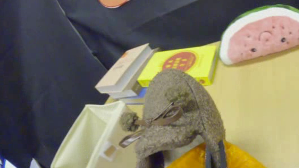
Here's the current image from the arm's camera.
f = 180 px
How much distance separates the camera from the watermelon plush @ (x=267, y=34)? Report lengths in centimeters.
About 39.9cm
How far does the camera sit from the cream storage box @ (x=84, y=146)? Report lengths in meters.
About 0.503m
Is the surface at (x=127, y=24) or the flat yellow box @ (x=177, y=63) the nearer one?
The flat yellow box @ (x=177, y=63)
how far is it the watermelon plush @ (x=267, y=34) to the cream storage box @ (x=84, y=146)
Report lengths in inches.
About 25.7in
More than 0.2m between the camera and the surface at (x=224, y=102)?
Yes
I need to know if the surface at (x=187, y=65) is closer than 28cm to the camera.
No
